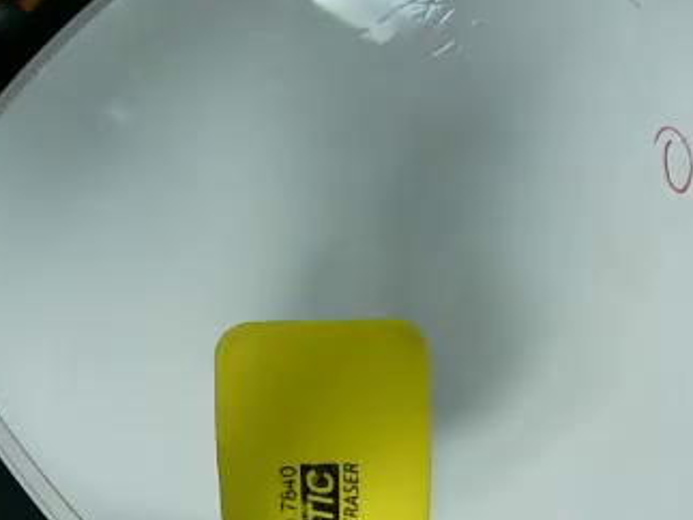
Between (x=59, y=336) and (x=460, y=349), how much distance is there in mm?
180

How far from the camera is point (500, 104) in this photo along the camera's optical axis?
19.9 cm

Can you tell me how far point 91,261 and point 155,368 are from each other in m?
0.060

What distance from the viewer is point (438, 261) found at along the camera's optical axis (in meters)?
0.183

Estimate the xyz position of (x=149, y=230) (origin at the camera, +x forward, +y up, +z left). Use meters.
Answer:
(0.188, 0.015, 0.087)

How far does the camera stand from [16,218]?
19.2 cm

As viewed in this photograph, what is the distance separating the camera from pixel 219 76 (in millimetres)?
204

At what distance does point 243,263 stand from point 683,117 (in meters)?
0.256

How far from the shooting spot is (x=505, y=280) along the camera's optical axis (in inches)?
7.16

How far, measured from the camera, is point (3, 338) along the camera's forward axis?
179mm

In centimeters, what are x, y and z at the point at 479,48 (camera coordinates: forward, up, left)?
(20.7, 11.0, -6.7)

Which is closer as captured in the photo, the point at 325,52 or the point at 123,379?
the point at 123,379

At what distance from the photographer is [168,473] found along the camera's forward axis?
166mm

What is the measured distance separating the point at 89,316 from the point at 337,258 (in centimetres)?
11.5

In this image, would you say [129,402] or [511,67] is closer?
[129,402]

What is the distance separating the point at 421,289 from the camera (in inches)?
7.13

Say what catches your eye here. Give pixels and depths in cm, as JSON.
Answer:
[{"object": "yellow eraser", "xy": [322, 490], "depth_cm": 8.3}]
